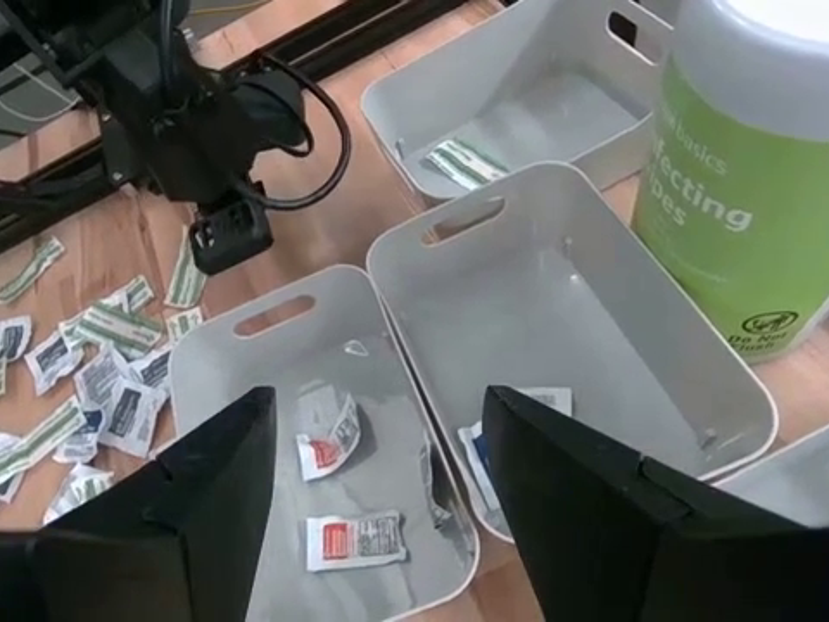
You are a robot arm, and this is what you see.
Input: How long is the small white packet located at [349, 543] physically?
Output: 2.3 inches or so.
